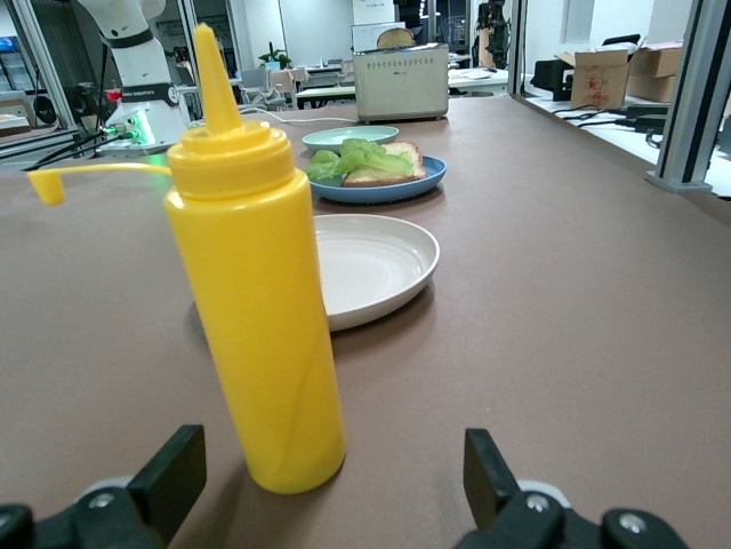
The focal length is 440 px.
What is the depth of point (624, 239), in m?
0.409
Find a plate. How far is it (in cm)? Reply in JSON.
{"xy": [379, 260], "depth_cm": 39.1}
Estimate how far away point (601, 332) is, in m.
0.281
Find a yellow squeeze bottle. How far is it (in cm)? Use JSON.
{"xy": [240, 203], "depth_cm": 12.7}
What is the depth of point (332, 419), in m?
0.188
